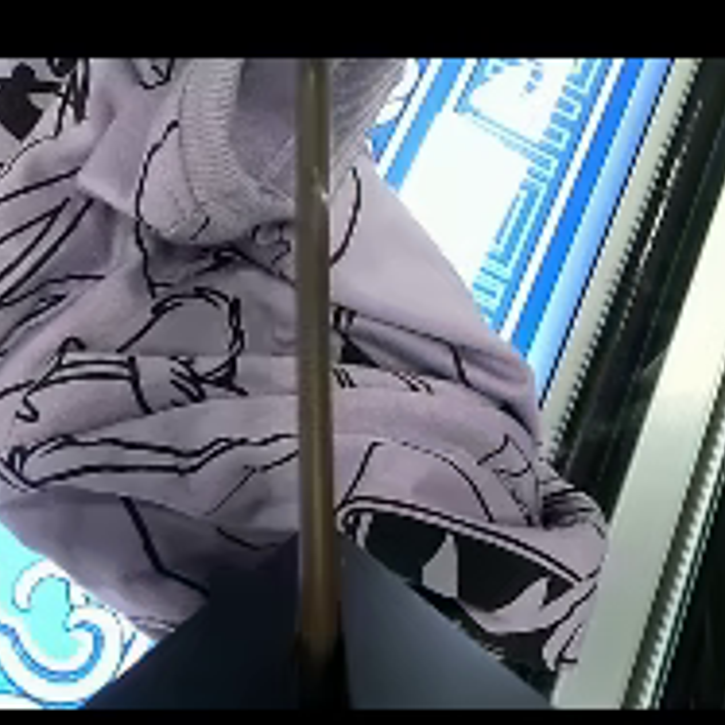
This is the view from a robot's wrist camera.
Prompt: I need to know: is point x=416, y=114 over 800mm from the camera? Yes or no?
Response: No

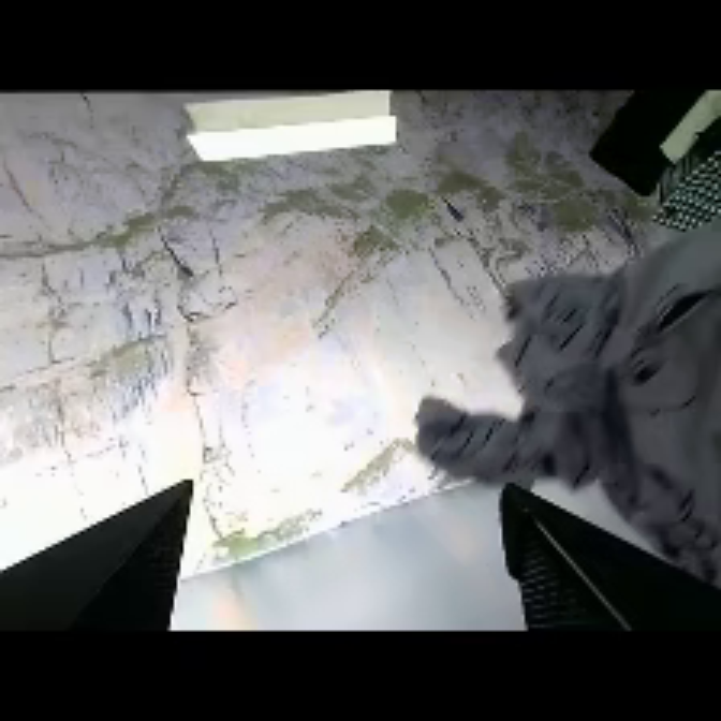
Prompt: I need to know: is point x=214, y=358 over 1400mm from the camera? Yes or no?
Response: No

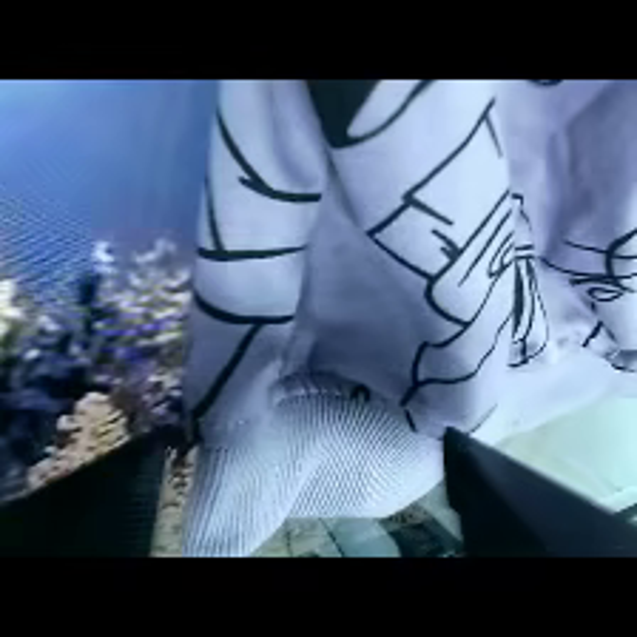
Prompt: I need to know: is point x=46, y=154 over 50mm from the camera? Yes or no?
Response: Yes

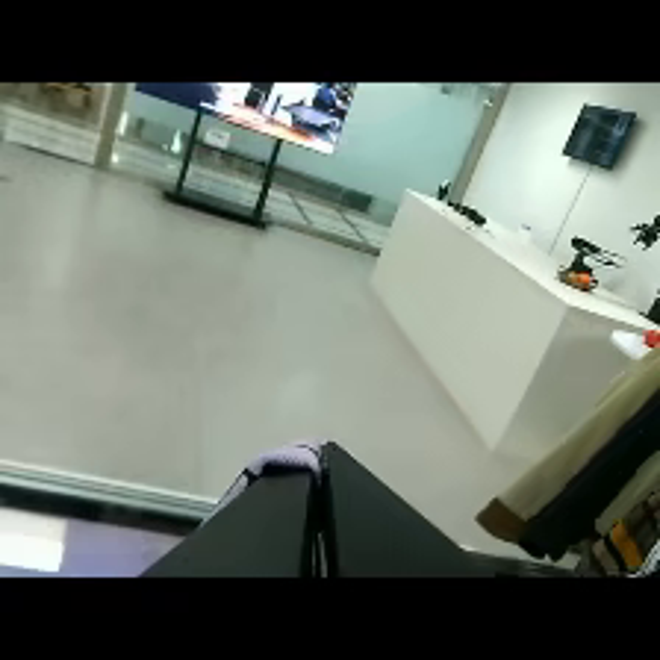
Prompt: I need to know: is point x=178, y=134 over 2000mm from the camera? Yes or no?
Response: Yes

